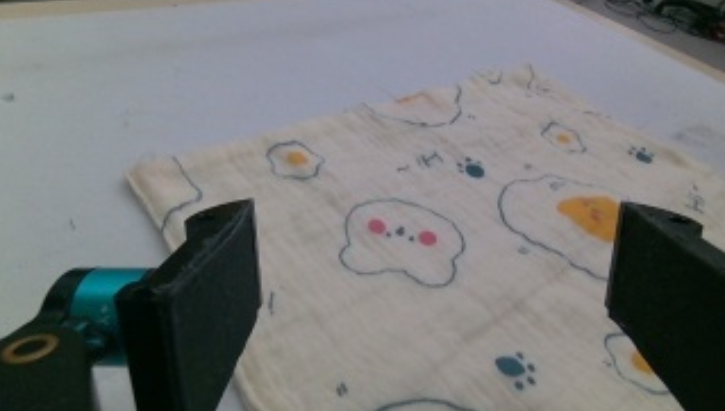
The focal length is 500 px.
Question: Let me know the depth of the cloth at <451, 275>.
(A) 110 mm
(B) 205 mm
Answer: (B)

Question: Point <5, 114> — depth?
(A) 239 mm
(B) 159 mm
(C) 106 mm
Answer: (A)

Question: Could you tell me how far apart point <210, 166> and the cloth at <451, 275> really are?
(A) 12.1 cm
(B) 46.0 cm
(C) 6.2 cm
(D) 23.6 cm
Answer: (A)

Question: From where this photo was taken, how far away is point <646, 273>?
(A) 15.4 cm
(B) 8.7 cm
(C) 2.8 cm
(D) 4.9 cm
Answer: (B)

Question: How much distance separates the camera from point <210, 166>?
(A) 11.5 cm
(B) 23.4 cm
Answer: (B)

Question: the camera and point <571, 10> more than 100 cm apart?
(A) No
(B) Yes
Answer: (A)

